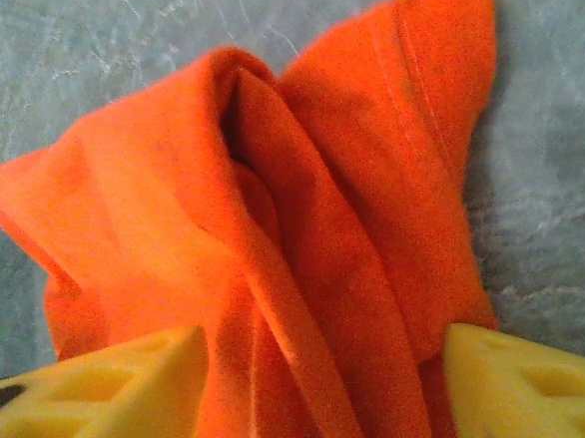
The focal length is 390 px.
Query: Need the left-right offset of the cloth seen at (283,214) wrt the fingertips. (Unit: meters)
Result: For the cloth seen at (283,214): 0.011 m left.
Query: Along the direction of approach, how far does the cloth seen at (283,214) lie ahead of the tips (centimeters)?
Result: The cloth seen at (283,214) is 2.2 cm ahead.
